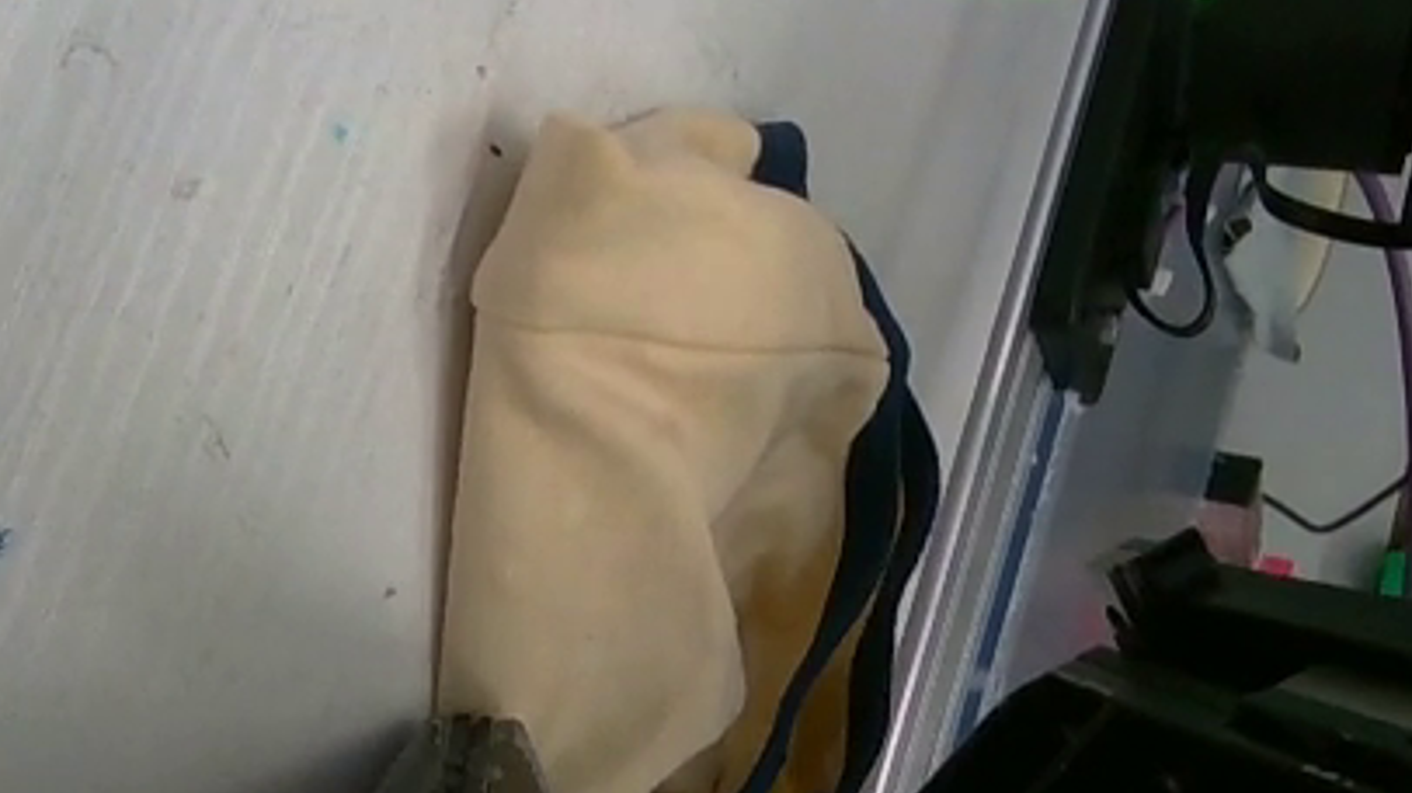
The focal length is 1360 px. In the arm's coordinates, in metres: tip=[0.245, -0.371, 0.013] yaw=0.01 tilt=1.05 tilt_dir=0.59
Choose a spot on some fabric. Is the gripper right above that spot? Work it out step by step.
Fabric: pixel (686, 533)
Spot straight below the gripper: (445, 721)
Offset right in the picture ~ 0.023 m
Offset up in the picture ~ 0.019 m
Picture right, in the arm's axes = (cos(yaw), sin(yaw)) = (cos(0.01), sin(0.01)) = (1.000, 0.010)
Picture up, in the arm's axes = (-sin(yaw), cos(yaw)) = (-0.010, 1.000)
Move = offset right * picture right + offset up * picture up = 0.023 * (1.000, 0.010) + 0.019 * (-0.010, 1.000) = (0.023, 0.019) m
New position = tip + move = (0.245, -0.371) + (0.023, 0.019) = (0.268, -0.352) m
Length of the move = sqrt(0.023**2 + 0.019**2) = 0.030 m
Lined up (within 0.02 m)? 0.030 >= 0.02, so no
